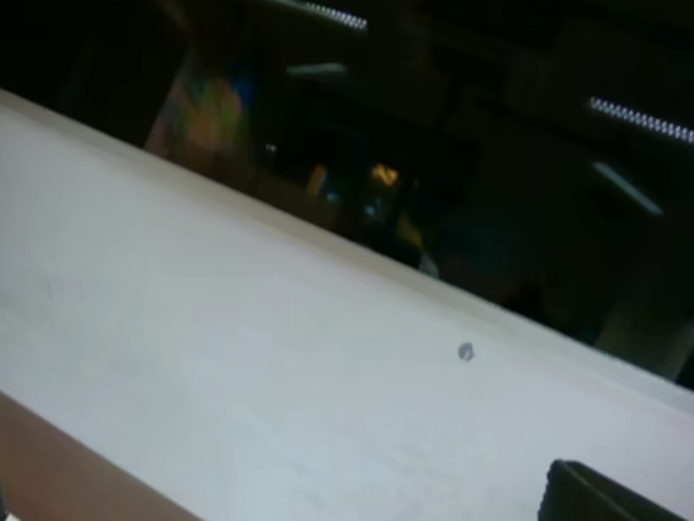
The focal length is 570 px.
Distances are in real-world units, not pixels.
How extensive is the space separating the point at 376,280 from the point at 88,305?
38.5cm

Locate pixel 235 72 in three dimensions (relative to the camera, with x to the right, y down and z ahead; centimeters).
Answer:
(-15.4, -25.7, 76.8)

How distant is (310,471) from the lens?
2.195ft

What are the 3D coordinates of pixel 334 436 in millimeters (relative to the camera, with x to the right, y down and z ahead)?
(-16, 208, 669)

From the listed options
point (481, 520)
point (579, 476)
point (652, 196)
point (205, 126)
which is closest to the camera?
point (579, 476)

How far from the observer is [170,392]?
0.698 m

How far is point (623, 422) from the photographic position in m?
0.636

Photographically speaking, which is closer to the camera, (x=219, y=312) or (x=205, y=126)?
(x=219, y=312)

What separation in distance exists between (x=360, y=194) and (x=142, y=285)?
0.307 m

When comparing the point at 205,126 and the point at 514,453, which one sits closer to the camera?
the point at 514,453

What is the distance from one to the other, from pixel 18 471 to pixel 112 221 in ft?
1.077

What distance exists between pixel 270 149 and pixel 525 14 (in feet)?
1.160

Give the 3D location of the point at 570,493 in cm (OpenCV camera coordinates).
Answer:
(3.4, 3.6, 9.1)

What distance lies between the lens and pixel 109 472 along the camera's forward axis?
0.671 metres

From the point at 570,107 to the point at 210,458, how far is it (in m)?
0.611

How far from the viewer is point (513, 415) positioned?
2.127 feet

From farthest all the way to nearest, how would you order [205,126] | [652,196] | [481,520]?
[205,126], [652,196], [481,520]

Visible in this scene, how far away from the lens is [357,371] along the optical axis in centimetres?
67.1

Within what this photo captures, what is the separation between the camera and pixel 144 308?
2.334 ft

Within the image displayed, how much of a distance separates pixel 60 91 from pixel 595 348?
78.7cm

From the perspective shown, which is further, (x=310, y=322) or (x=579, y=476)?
(x=310, y=322)

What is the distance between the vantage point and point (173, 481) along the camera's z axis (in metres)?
0.689

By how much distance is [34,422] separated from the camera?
0.694m
